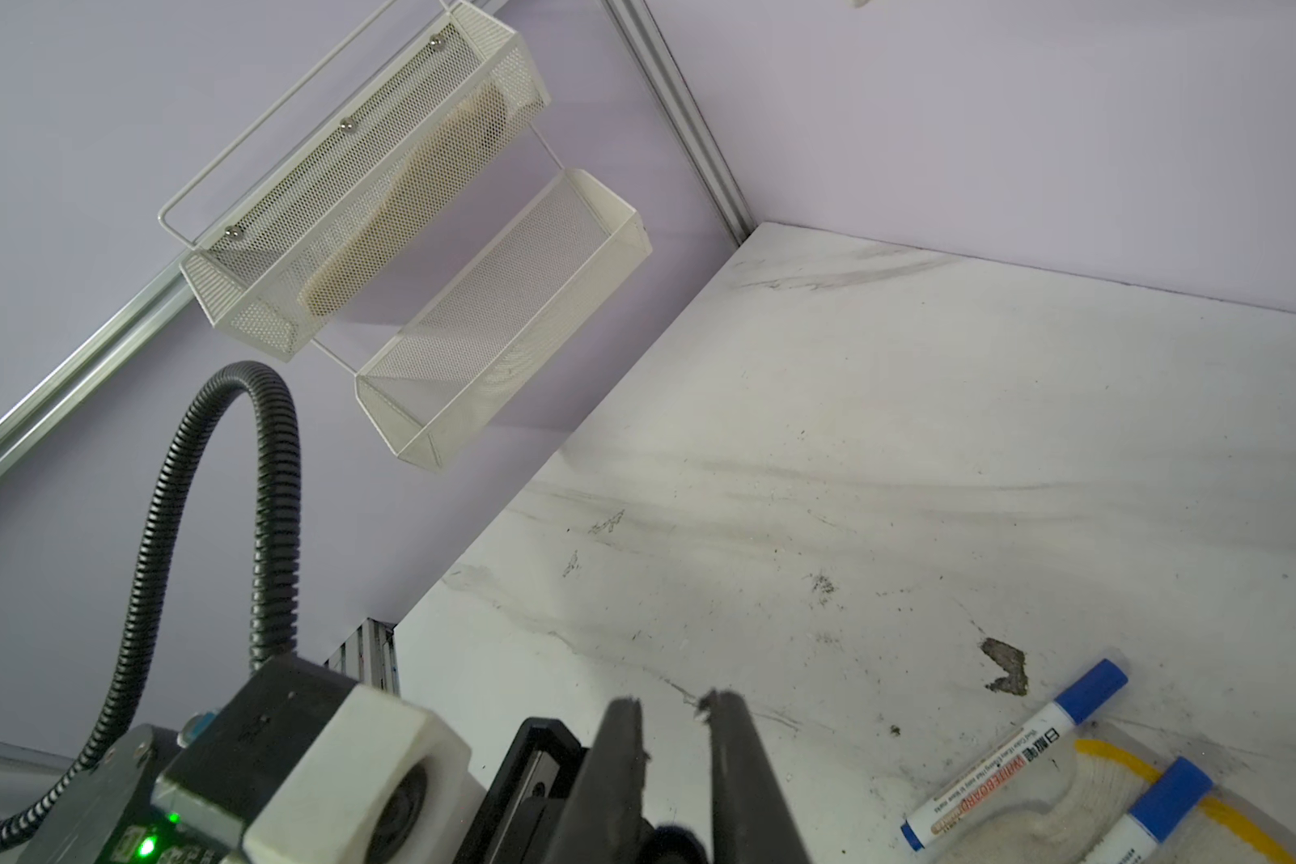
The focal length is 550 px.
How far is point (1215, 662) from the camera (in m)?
0.267
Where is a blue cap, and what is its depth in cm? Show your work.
Pixel: (1184, 784)
Edges: (1145, 827), (1198, 768)
Span in the image = sqrt((1198 - 1145)^2 + (827 - 768)^2) = 79 px
True span ≈ 3.4 cm
Distance from the camera = focal length * true span / span in the image = 550 * 3.4 / 79 = 23.7 cm
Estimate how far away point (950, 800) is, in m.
0.283
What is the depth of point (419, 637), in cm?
64.9
